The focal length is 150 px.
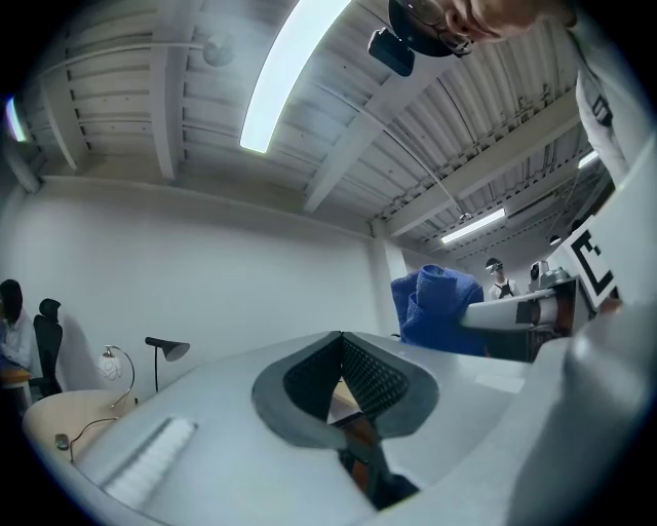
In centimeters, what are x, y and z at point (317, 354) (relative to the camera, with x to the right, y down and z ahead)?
(-0.7, 5.3, 8.1)

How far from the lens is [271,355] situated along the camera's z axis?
0.08m

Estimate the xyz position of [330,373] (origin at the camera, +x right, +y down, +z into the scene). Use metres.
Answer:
(0.000, 0.074, 0.091)

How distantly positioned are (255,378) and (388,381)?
6.6cm

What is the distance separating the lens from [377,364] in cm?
7.2

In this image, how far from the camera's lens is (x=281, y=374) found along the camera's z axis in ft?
0.20

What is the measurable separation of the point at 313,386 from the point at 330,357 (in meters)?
0.02

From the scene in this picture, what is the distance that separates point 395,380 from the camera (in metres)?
0.06

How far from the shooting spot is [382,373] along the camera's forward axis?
0.07m

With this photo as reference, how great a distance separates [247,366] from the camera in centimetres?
6.8

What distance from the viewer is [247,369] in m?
0.07

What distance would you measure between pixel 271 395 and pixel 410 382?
59mm

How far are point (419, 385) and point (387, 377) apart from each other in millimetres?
18

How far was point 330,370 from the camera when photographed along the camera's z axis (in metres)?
0.09
